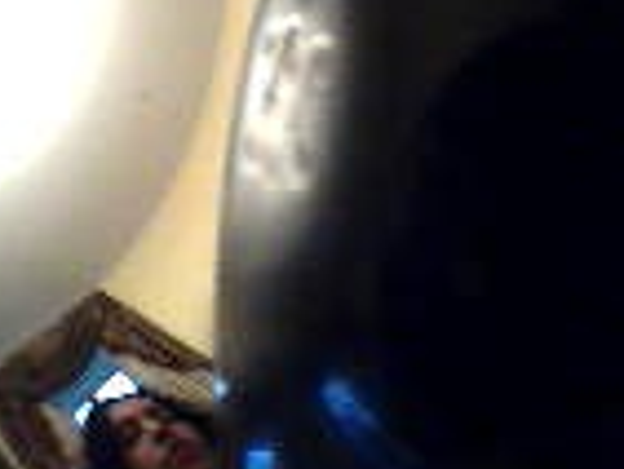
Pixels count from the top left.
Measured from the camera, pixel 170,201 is 3.55 m away.
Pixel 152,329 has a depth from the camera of 2.84 m.
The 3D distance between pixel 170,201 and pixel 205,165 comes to 0.54 m.
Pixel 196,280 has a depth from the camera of 3.19 m.
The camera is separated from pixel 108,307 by 2.94 m.
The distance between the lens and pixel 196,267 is 3.25 m.
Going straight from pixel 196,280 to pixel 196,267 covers 0.13 m.
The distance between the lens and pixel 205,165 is 3.64 m.
